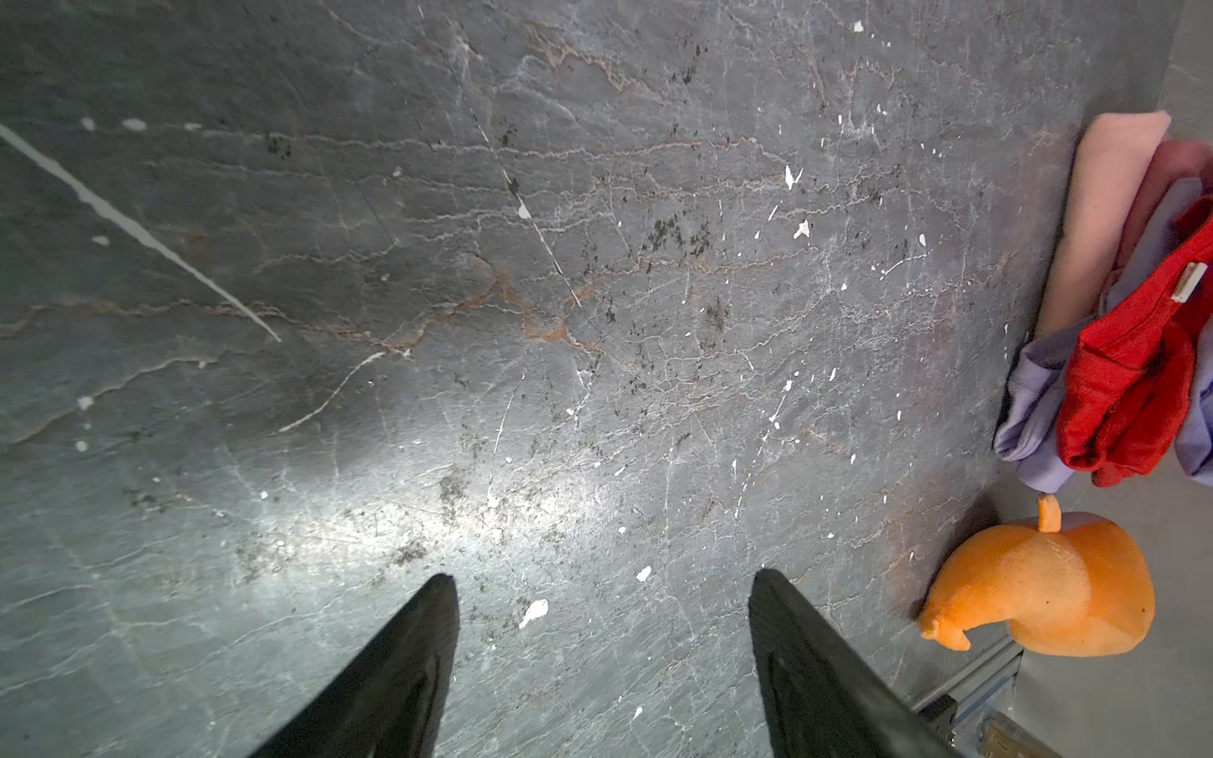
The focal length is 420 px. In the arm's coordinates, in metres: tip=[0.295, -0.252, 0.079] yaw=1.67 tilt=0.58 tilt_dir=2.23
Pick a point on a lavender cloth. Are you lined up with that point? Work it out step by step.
Lavender cloth: pixel (1025, 438)
Going straight down, the gripper lands at: (509, 486)
Offset right in the image: about 0.424 m
Offset up in the image: about -0.050 m, ignoring height (the point only appears above the landing spot because of the viewpoint)
Image right, in the arm's axes = (cos(yaw), sin(yaw)) = (cos(1.67), sin(1.67)) = (-0.099, 0.995)
Image up, in the arm's axes = (-sin(yaw), cos(yaw)) = (-0.995, -0.099)
Move = offset right * image right + offset up * image up = 0.424 * (-0.099, 0.995) + (-0.050) * (-0.995, -0.099) = (0.008, 0.427) m
Goal = tip + move = (0.295, -0.252) + (0.008, 0.427) = (0.303, 0.175) m
Length of the move = sqrt(0.008^2 + 0.427^2) = 0.427 m
Lined up (within 0.02 m)? 0.427 >= 0.02, so no
